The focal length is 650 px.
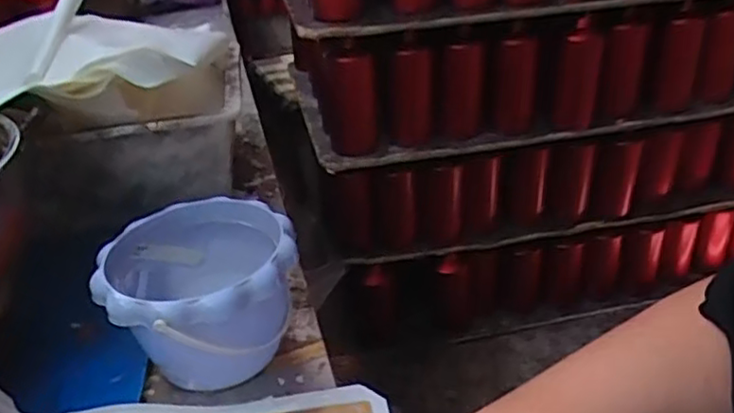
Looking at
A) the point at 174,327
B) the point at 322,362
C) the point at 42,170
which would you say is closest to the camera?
the point at 174,327

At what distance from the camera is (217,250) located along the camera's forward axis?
22.82 inches

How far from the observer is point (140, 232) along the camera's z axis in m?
0.550

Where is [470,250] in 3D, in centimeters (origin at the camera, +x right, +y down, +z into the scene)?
(20.6, 8.8, 129.3)

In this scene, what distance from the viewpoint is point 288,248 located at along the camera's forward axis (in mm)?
508

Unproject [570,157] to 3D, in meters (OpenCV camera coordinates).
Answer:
(0.411, -0.098, 1.306)

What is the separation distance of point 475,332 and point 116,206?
2.988 ft

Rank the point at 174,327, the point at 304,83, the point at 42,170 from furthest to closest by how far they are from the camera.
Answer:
the point at 304,83, the point at 42,170, the point at 174,327

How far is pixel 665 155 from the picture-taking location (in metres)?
1.295

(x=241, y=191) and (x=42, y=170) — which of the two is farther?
(x=241, y=191)

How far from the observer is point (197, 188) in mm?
743

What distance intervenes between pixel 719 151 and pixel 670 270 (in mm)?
310

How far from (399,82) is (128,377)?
76.0cm

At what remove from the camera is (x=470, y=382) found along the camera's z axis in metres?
1.376

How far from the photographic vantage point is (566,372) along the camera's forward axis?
385 millimetres

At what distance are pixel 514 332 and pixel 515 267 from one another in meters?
0.158

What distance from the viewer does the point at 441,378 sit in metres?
1.369

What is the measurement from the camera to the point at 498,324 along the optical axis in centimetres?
143.2

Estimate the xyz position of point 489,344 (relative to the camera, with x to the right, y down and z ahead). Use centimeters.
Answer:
(26.5, 29.7, 140.2)

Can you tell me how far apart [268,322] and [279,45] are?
2.520 metres

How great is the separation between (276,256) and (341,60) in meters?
0.619

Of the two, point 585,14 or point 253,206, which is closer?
point 253,206

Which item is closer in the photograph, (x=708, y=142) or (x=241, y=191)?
(x=241, y=191)
